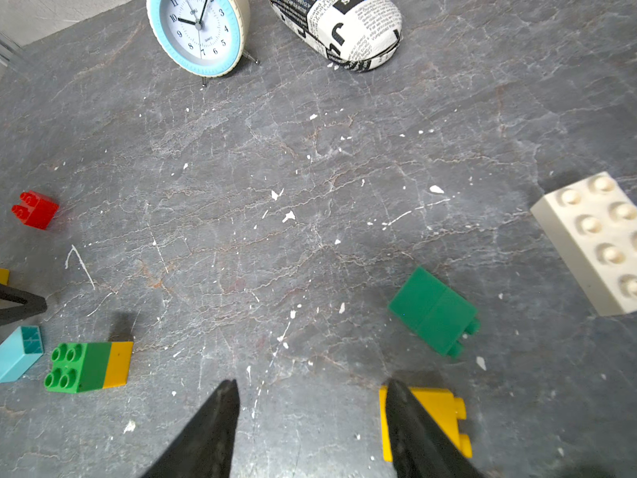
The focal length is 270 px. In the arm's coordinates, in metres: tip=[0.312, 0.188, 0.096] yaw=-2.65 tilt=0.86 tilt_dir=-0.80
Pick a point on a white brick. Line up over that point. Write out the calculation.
White brick: at (630, 273)
Spot straight below the gripper: (356, 371)
Gap right in the image ≈ 0.139 m
Gap up in the image ≈ 0.047 m
Image right, in the arm's axes = (cos(yaw), sin(yaw)) = (cos(-2.65), sin(-2.65)) = (-0.882, -0.472)
Image up, in the arm's axes = (-sin(yaw), cos(yaw)) = (0.472, -0.882)
Move = gap right × image right + gap up × image up = 0.139 × (-0.882, -0.472) + 0.047 × (0.472, -0.882) = (-0.100, -0.107) m
Target = tip + move = (0.312, 0.188) + (-0.100, -0.107) = (0.212, 0.081) m
Distance to move = √((-0.100)² + (-0.107)²) = 0.146 m
Already lined up (within 0.02 m)? 0.146 ≥ 0.02, so no
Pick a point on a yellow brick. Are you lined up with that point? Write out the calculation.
Yellow brick: at (118, 369)
Spot straight below the gripper: (356, 371)
Gap right in the image ≈ -0.191 m
Gap up in the image ≈ -0.005 m
Image right, in the arm's axes = (cos(yaw), sin(yaw)) = (cos(-2.65), sin(-2.65)) = (-0.882, -0.472)
Image up, in the arm's axes = (-sin(yaw), cos(yaw)) = (0.472, -0.882)
Move = gap right × image right + gap up × image up = -0.191 × (-0.882, -0.472) + (-0.005) × (0.472, -0.882) = (0.166, 0.095) m
Target = tip + move = (0.312, 0.188) + (0.166, 0.095) = (0.478, 0.283) m
Distance to move = √(0.166² + 0.095²) = 0.191 m
Lined up (within 0.02 m)? 0.191 ≥ 0.02, so no
